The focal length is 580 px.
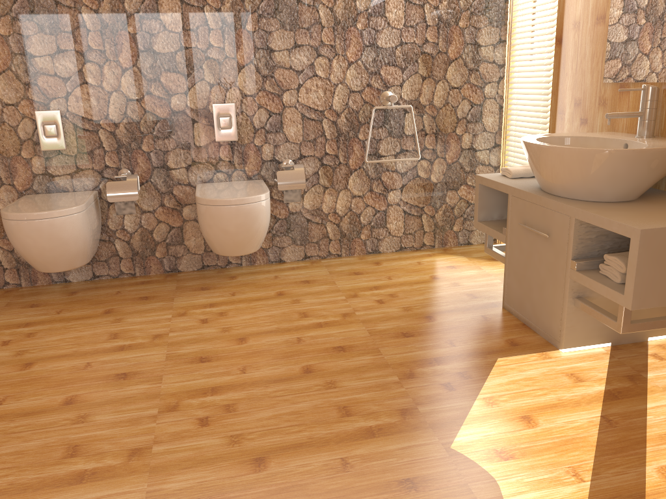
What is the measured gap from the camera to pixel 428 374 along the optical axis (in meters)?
2.09

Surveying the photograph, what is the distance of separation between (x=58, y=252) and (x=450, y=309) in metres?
1.85

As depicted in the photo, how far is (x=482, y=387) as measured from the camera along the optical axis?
1.99 metres

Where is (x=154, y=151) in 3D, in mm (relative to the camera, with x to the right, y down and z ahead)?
(-956, -524, 3088)

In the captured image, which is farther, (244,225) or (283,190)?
(283,190)

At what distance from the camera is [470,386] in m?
2.00

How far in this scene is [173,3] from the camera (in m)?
2.92

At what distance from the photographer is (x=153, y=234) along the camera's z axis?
10.5ft

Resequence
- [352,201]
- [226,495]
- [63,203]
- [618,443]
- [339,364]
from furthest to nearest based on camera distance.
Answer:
[352,201] → [63,203] → [339,364] → [618,443] → [226,495]

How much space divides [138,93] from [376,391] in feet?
6.61

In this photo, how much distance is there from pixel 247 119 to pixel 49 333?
4.80 ft

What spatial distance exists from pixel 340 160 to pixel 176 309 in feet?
4.11

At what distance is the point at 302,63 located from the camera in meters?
3.12

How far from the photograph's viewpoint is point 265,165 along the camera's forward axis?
10.6ft

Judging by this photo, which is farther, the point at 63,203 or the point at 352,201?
the point at 352,201

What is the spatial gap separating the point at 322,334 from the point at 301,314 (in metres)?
0.24

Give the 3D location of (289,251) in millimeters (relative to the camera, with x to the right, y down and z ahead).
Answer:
(-259, 10, 3396)

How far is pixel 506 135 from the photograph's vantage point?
3.46 metres

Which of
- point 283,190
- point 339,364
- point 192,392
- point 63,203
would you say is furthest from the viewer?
point 283,190

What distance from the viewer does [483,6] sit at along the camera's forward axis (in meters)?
3.25

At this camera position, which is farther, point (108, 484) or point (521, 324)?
point (521, 324)

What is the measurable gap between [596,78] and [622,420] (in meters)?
1.59

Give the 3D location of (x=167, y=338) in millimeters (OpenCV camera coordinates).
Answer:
(-705, 381, 2457)
